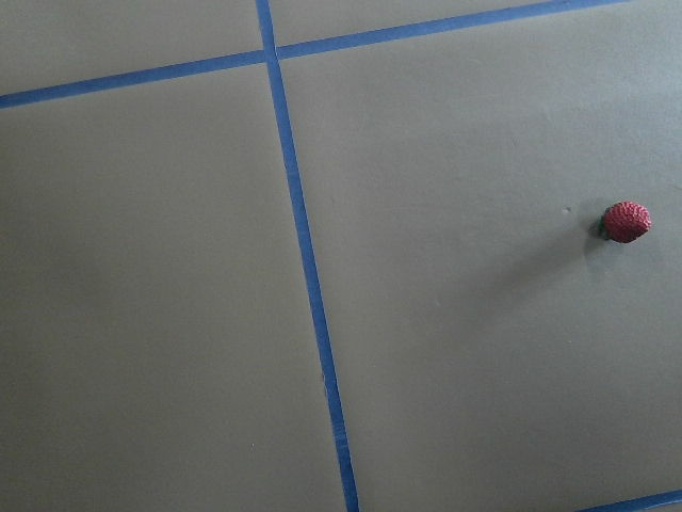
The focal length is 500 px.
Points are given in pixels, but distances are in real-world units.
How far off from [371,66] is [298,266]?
16.4 centimetres

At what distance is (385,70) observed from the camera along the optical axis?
1.259ft

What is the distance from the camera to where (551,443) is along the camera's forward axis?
15.17 inches

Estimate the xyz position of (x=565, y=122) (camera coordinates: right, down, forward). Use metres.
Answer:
(0.175, -0.107, 0.387)

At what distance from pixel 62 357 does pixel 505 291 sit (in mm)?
344

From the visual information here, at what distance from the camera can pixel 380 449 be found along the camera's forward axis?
38.3 cm

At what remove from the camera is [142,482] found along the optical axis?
37.8cm

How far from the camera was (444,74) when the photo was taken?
1.262 feet

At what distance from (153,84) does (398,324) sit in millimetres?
263

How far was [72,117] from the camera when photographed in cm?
37.8

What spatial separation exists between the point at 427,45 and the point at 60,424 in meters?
0.41

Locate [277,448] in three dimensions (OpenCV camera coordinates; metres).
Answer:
(-0.049, 0.146, 0.381)

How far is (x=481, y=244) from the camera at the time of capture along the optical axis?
385 mm

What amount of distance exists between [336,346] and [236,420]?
0.313ft

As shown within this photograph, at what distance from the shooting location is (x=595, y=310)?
15.22 inches

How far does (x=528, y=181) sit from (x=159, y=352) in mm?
313

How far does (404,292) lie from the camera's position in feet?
1.26

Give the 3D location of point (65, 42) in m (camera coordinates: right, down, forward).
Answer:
(-0.212, -0.166, 0.378)
